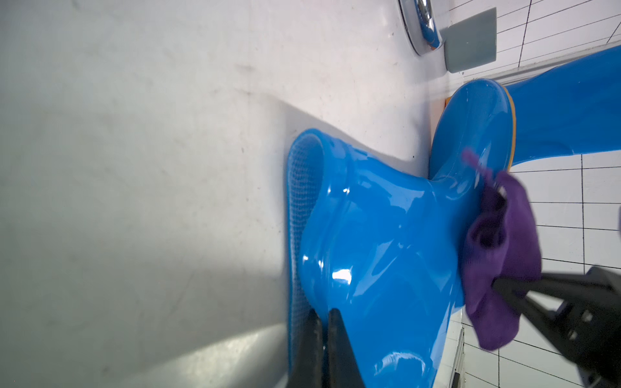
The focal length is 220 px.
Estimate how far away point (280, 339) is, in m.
0.09
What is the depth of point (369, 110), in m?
0.15
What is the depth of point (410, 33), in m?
0.21
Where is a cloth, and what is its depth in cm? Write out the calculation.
Position in the image: (501, 245)
Edge pixels: (488, 349), (514, 178)
Size in the image = √((514 − 488)² + (349 − 178)²) = 173 px
Actual size ≈ 16.8 cm
Depth = focal length × actual size / size in the image = 220 × 16.8 / 173 = 21.4 cm
